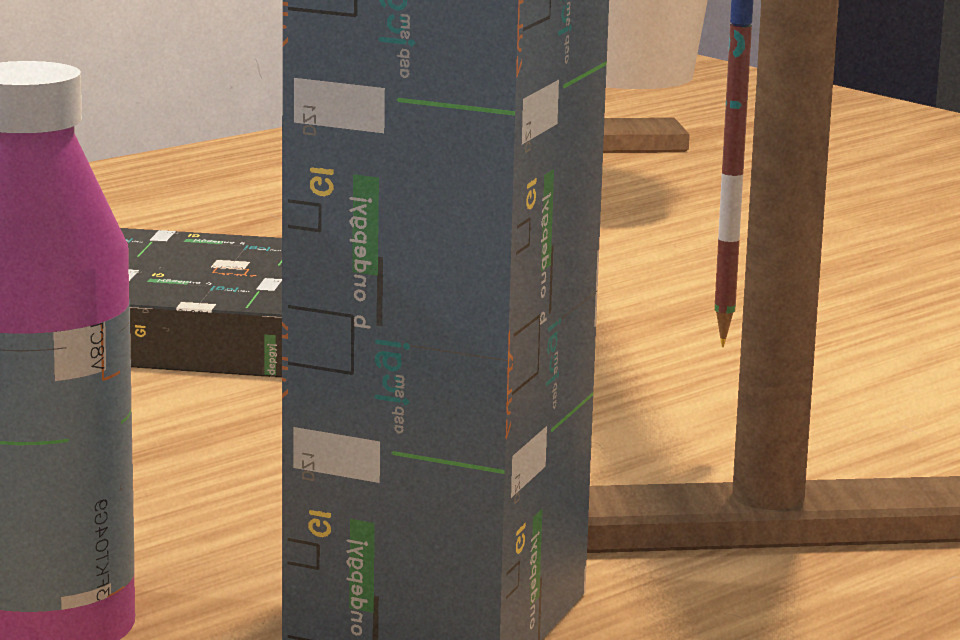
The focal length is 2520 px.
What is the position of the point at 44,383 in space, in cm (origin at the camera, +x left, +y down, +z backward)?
(11.7, 1.7, -67.5)

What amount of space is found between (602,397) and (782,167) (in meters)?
0.19

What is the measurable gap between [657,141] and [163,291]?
0.39 m

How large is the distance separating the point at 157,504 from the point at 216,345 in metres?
0.13

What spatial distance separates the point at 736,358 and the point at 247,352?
188mm

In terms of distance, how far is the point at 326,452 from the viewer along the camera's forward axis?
0.69 m

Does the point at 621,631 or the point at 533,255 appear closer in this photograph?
the point at 533,255

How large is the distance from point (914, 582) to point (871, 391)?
176mm

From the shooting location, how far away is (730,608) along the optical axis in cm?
74.4

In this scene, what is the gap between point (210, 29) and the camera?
1.49 m

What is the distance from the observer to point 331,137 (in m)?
0.66

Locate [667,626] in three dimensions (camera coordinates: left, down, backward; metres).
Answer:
(-0.054, 0.089, -0.731)

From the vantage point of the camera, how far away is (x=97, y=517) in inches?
27.36

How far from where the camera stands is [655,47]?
43.09 inches

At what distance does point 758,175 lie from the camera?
0.76m

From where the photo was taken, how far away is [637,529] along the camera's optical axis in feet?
2.56

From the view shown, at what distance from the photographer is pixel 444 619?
0.69 meters

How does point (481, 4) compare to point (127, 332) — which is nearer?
point (481, 4)

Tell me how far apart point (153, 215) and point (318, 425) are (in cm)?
47.0

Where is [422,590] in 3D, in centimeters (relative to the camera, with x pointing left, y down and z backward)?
(1.6, 7.4, -69.0)
